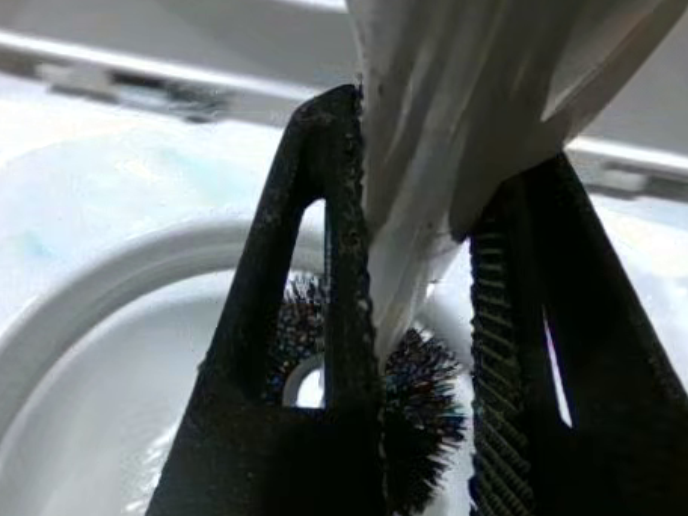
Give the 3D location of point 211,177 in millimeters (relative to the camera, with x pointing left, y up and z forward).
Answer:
(68, 41, 489)

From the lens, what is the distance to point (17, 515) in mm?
528

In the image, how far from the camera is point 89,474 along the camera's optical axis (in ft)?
1.851

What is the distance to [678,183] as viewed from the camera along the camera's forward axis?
47.1 cm

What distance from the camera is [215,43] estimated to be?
433 mm

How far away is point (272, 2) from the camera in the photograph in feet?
1.297

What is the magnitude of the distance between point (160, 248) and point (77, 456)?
144 mm

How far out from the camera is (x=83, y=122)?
0.500m

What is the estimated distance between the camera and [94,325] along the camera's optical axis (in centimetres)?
53.1

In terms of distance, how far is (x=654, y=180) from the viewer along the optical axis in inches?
18.60

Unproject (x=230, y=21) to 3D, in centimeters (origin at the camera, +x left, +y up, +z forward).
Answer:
(5.1, 10.3, 41.6)

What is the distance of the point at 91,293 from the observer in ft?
1.655

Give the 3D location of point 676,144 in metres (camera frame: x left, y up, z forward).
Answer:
(-0.143, 0.050, 0.422)

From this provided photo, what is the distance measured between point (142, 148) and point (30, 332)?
10.8 centimetres
